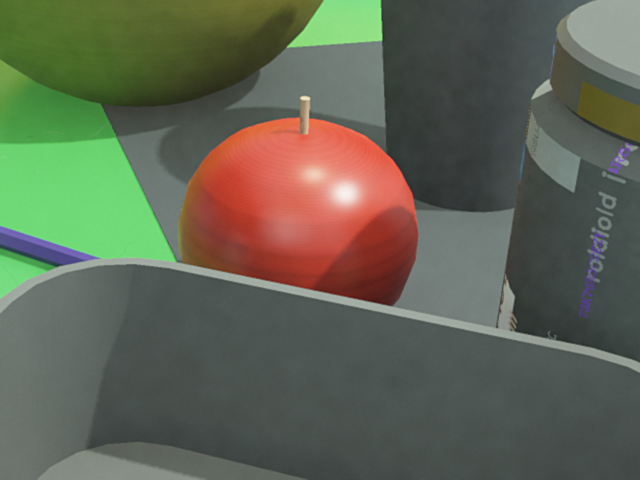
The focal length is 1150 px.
Seen from the camera, of the spot at <266, 184> and the spot at <121, 106> the further one is the spot at <121, 106>.
Seen from the camera, of the spot at <543, 54> and the spot at <289, 343> the further one is the spot at <543, 54>.
A string stretched from the spot at <218, 416> to the spot at <266, 184> would measure 6.2 cm.
In this image, the depth of the spot at <308, 475> is roughly 28.0 cm.
The spot at <218, 416> lies at roughly 28.0 cm from the camera.
